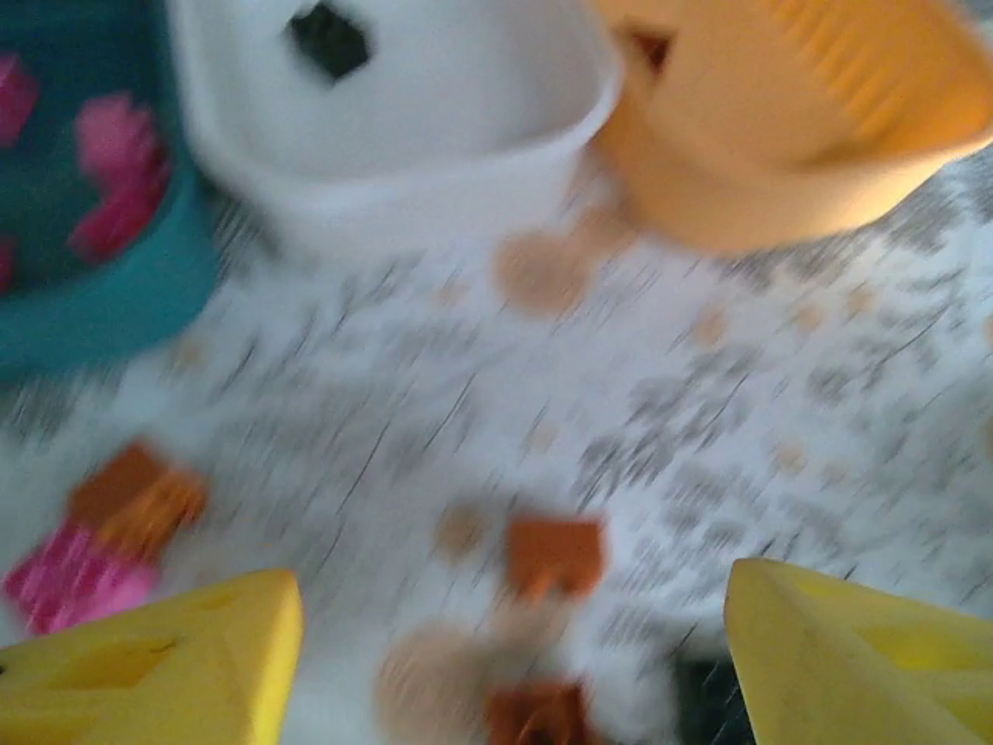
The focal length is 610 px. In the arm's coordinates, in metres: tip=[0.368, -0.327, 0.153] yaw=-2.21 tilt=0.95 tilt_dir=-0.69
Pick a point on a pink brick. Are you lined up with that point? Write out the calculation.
Pink brick: pixel (70, 582)
Going straight down, the gripper lands at: (489, 652)
Error right in the picture ≈ -0.134 m
Error up in the picture ≈ 0.019 m
Picture right, in the arm's axes = (cos(yaw), sin(yaw)) = (cos(-2.21), sin(-2.21)) = (-0.597, -0.803)
Picture up, in the arm's axes = (-sin(yaw), cos(yaw)) = (0.803, -0.597)
Move = error right × picture right + error up × picture up = -0.134 × (-0.597, -0.803) + 0.019 × (0.803, -0.597) = (0.095, 0.096) m
Goal = tip + move = (0.368, -0.327) + (0.095, 0.096) = (0.463, -0.231) m
Length of the move = √(0.095² + 0.096²) = 0.135 m
Lined up (within 0.02 m)? 0.135 ≥ 0.02, so no
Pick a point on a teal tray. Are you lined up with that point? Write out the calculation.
Teal tray: pixel (70, 314)
Going straight down, the gripper lands at: (489, 652)
Error right in the picture ≈ -0.138 m
Error up in the picture ≈ 0.097 m
Picture right, in the arm's axes = (cos(yaw), sin(yaw)) = (cos(-2.21), sin(-2.21)) = (-0.597, -0.803)
Picture up, in the arm's axes = (-sin(yaw), cos(yaw)) = (0.803, -0.597)
Move = error right × picture right + error up × picture up = -0.138 × (-0.597, -0.803) + 0.097 × (0.803, -0.597) = (0.160, 0.053) m
Goal = tip + move = (0.368, -0.327) + (0.160, 0.053) = (0.528, -0.274) m
Length of the move = √(0.160² + 0.053²) = 0.169 m
Lined up (within 0.02 m)? 0.169 ≥ 0.02, so no
